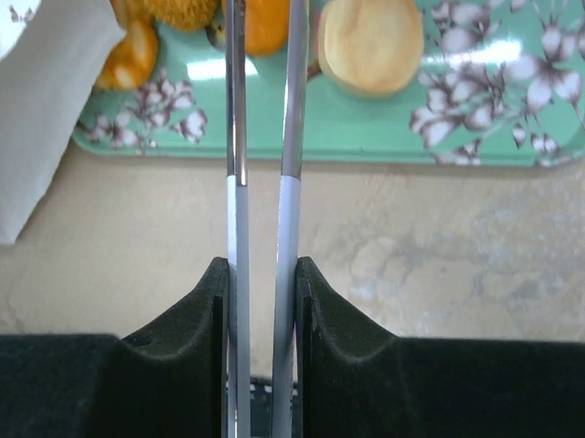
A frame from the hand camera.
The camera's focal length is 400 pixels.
the spot at [304, 325]-the spot at [183, 43] closer to camera ... the spot at [304, 325]
the spot at [524, 170] depth (from camera) ... 0.319 m
the spot at [17, 109] ↔ the spot at [524, 170] distance ... 0.400 m
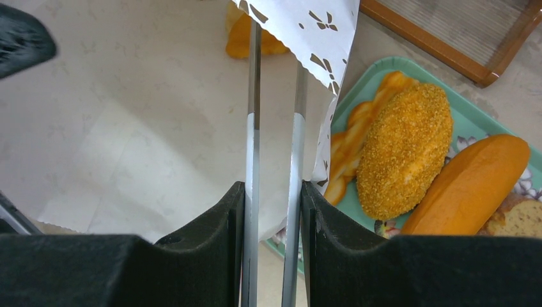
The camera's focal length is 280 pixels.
the spot at [521, 121]-the spot at [335, 274] closer to camera ... the spot at [335, 274]
the spot at [412, 229] depth (from camera) ... 0.316 m
the spot at [521, 121] ↔ the spot at [415, 178] distance ... 0.208 m
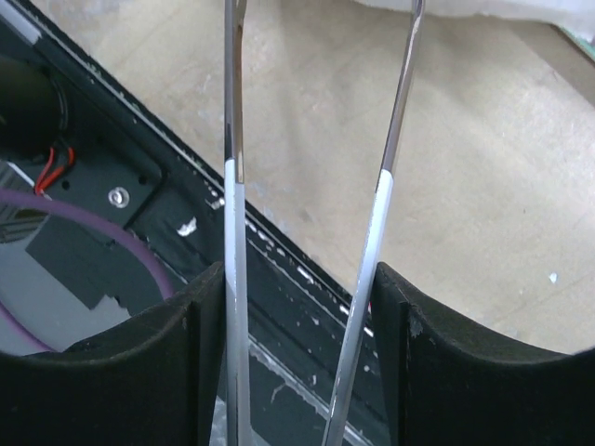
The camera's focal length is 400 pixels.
the spot at [521, 48] depth (from camera) ... 0.238 m
the spot at [221, 40] ↔ the spot at [289, 216] distance ... 0.124 m
